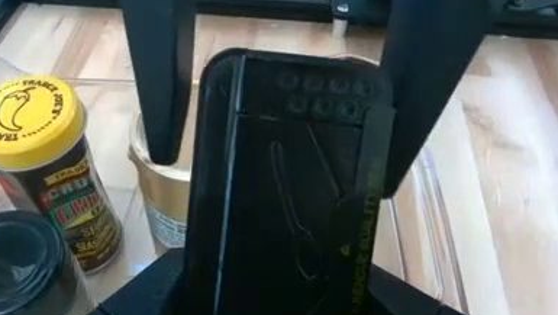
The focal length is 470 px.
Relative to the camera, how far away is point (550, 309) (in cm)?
27.7

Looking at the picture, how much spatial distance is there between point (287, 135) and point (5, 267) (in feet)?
0.413

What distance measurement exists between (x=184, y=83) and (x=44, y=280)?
0.326ft

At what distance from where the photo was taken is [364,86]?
0.078 m

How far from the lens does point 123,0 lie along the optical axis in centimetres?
8.3

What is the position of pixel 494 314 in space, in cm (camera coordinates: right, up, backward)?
(11.8, -8.7, -27.1)

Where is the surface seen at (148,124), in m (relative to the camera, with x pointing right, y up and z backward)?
(-0.025, 0.006, -0.089)

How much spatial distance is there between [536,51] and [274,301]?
0.436 m

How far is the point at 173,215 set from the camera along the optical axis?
189mm

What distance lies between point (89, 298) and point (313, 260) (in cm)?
14.1

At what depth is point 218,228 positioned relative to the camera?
76 mm

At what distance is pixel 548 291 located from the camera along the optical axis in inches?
11.19

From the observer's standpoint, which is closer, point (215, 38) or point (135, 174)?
point (135, 174)

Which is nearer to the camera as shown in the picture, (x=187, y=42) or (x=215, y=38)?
(x=187, y=42)

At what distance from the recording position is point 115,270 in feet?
0.865

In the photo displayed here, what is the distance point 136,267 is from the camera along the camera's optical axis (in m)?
0.266

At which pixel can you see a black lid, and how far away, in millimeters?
[0,269], 147 millimeters

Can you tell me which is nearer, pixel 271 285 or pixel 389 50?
pixel 271 285
